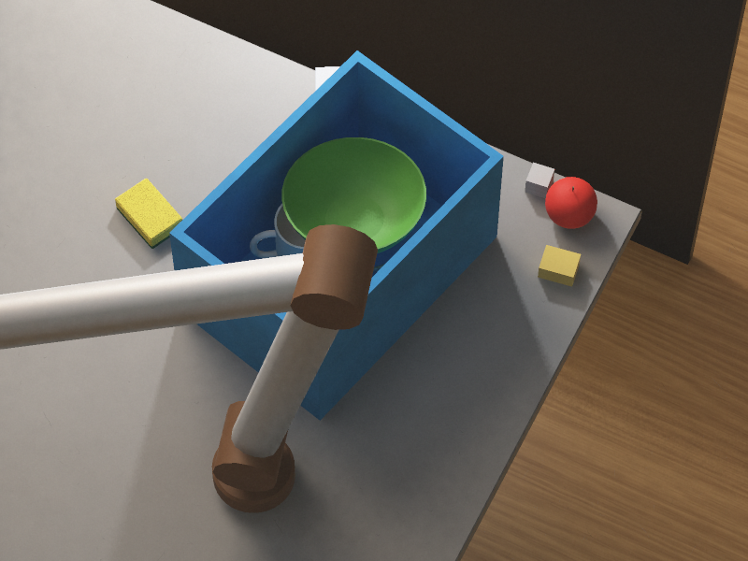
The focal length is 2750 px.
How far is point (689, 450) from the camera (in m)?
4.430
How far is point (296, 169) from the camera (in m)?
3.760
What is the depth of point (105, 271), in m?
3.854
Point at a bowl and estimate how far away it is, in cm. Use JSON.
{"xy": [355, 190], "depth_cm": 379.7}
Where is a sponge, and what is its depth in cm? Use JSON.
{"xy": [148, 212], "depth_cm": 386.8}
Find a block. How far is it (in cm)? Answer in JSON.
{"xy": [559, 266], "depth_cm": 382.8}
